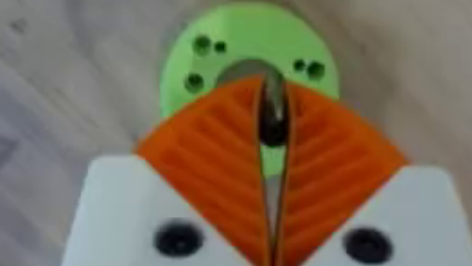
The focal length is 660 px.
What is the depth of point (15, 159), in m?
0.34
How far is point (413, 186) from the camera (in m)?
0.15
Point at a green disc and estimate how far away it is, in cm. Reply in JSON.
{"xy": [248, 33], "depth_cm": 31.6}
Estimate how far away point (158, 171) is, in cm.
15.6
